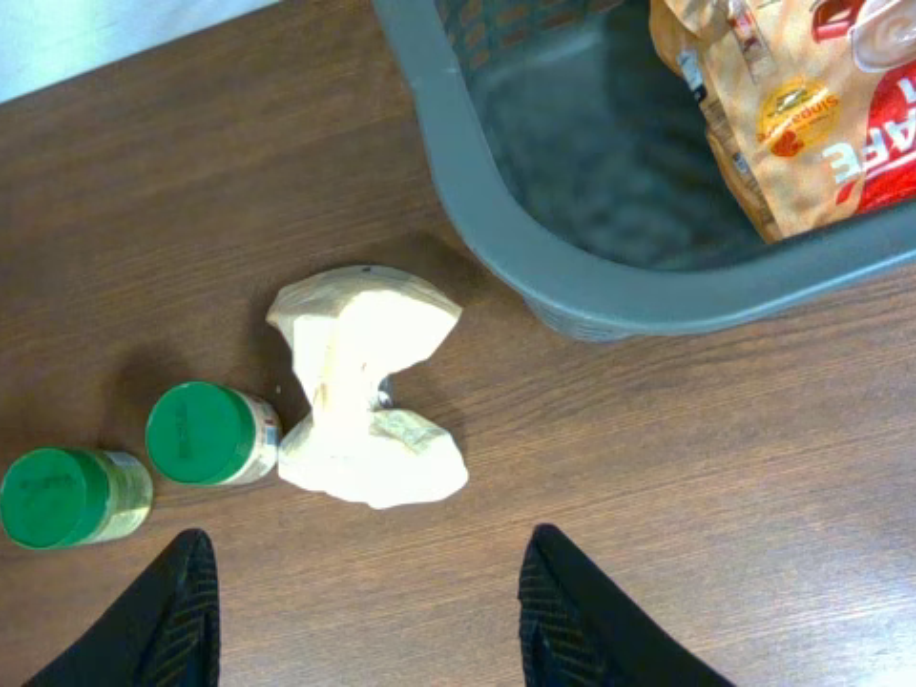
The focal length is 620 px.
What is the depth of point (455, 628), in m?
0.42
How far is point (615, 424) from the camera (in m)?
0.43
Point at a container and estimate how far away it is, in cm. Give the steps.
Location: (77, 493)
Opposite edges: (75, 449), (75, 544)
Apparent size = 544 − 449 = 95 px
Actual size ≈ 6.2 cm
Depth = focal length × actual size ÷ apparent size = 620 × 6.2 ÷ 95 = 40.5 cm
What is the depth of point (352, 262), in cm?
49.1
